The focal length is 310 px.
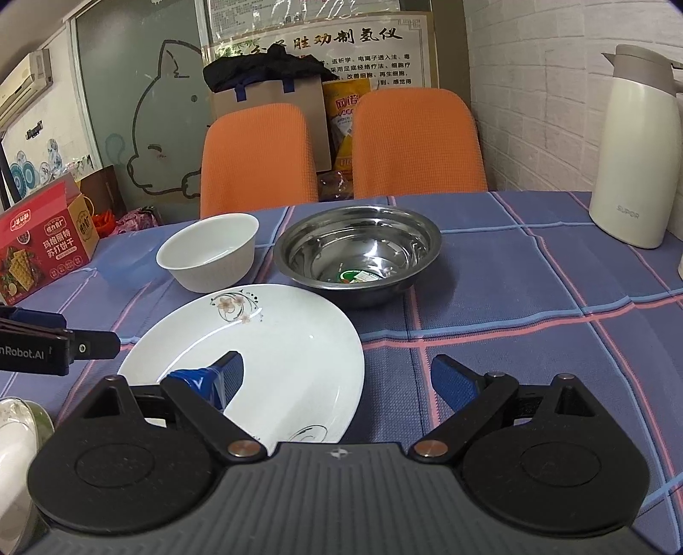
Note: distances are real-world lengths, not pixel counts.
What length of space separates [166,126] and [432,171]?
124.6 cm

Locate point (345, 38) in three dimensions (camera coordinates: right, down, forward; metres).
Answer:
(0.021, -0.931, 0.978)

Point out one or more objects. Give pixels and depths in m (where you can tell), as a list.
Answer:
- red cracker box (43,238)
- steel bowl (358,252): 0.303 m
- white bowl (209,255)
- cream thermos jug (636,149)

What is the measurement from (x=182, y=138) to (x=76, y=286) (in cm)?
119.0

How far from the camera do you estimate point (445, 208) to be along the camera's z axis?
0.40m

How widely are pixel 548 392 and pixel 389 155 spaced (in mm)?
816

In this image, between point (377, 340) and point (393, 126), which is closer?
point (377, 340)

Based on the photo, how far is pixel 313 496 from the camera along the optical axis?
0.04 m

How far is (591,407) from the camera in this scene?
0.06 metres

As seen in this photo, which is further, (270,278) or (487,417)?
(270,278)

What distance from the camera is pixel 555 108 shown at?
52.8 centimetres

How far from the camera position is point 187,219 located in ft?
4.96

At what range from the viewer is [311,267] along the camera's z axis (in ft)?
0.95

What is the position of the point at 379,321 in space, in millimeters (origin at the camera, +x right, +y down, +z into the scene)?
(31, 33, 244)

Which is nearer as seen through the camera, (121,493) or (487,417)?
(121,493)

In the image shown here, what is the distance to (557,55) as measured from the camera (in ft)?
1.45

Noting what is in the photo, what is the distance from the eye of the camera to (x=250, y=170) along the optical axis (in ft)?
2.71

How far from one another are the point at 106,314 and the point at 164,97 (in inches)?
53.34
